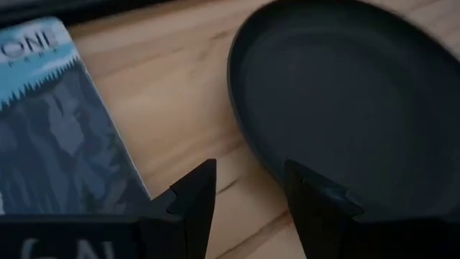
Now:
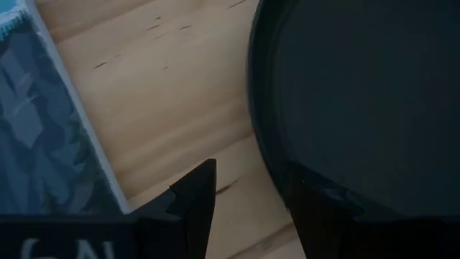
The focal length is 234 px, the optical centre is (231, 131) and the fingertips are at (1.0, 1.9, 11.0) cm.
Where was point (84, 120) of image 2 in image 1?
[118, 132]
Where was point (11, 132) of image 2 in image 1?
[55, 141]
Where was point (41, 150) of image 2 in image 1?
[81, 155]
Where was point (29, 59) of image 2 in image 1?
[77, 89]
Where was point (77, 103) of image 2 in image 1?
[112, 119]
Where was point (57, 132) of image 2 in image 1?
[95, 141]
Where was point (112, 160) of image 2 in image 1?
[139, 164]
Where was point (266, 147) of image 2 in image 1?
[257, 150]
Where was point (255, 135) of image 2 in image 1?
[248, 141]
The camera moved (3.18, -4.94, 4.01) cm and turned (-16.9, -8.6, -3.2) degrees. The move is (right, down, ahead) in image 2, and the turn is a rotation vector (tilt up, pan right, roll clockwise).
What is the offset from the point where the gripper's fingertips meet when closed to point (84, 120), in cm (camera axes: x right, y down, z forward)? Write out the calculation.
In image 1: (118, 132)
Lens distortion: small
Corrected for the turn = (118, 132) rotated by (16.9, 8.6, 3.2) degrees = (157, 58)
Shift in x = 157 − 84 = 73 px
Pixels from centre = 157 − 231 = -74 px
Depth = (focal length × move right − pixels from centre × move ahead) / shift = (234 × 3.18 − (-74) × 4.01) / 73 = (744.12 − (-296.74)) / 73 = 1040.86 / 73 = 14.3 cm
Right of the camera = (x − centre x) × depth / focal length = (84 − 231) × 14.3 / 234 = -9.0 cm
Down from the camera = (y − centre y) × depth / focal length = (120 − 131) × 14.3 / 234 = -0.7 cm
Offset = (right, down, depth) − fingertips = (-9.0, -0.7, 14.3) − (1.0, 1.9, 11.0) = (-10.0, -2.6, 3.3) cm
Would the fingertips close on that exact spot? no
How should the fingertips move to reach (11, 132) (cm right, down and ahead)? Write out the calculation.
In image 1: (55, 141)
Lens distortion: small
Corrected for the turn = (55, 141) rotated by (16.9, 8.6, 3.2) degrees = (101, 64)
Shift in x = 101 − 11 = 90 px
Pixels from centre = 101 − 231 = -130 px
Depth = (focal length × move right − pixels from centre × move ahead) / shift = (234 × 3.18 − (-130) × 4.01) / 90 = (744.12 − (-521.3)) / 90 = 1265.42 / 90 = 14.1 cm
Right of the camera ≈ -13.5 cm
Down from the camera ≈ 0.0 cm
Offset = (right, down, depth) − fingertips = (-13.5, 0.0, 14.1) − (1.0, 1.9, 11.0) = (-14.5, -1.9, 3.1) cm
Would the fingertips close on that exact spot? no
